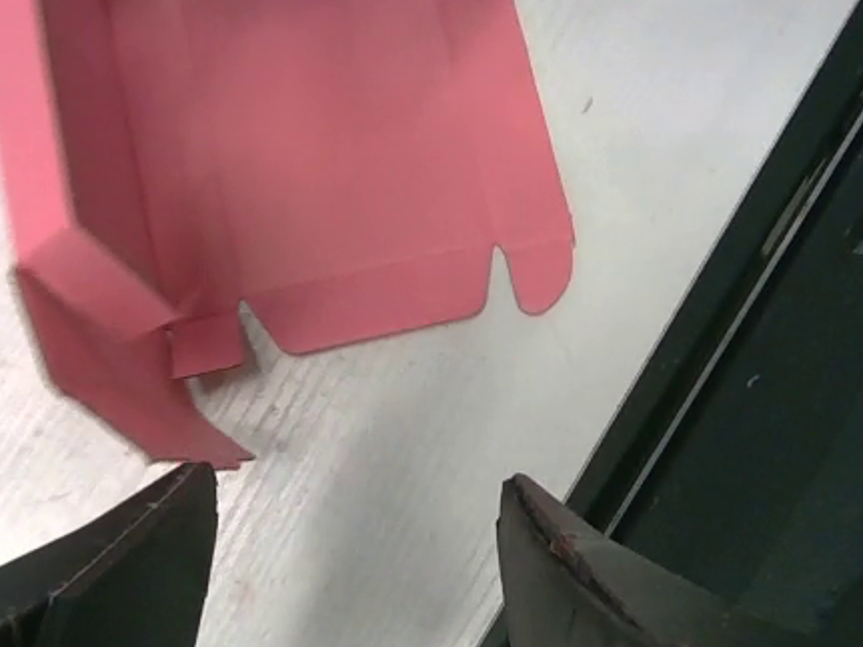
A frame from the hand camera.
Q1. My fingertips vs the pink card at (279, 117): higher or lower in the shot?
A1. Lower

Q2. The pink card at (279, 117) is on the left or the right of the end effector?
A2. Left

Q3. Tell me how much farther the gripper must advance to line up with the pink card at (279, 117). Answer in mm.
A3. 141mm

